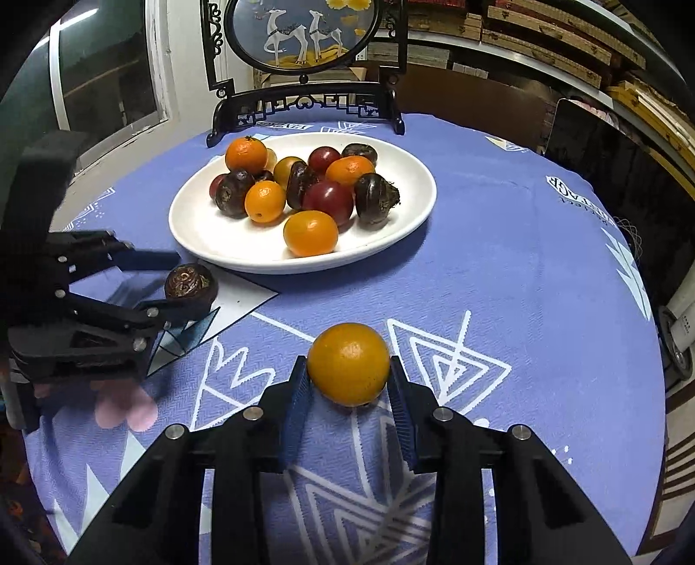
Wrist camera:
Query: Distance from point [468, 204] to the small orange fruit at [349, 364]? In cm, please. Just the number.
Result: 24.0
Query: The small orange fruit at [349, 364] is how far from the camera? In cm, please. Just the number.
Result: 10.2
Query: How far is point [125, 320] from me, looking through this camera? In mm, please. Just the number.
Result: 103
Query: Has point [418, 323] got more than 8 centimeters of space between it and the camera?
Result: yes
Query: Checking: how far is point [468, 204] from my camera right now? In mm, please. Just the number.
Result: 260
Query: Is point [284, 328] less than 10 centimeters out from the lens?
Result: no
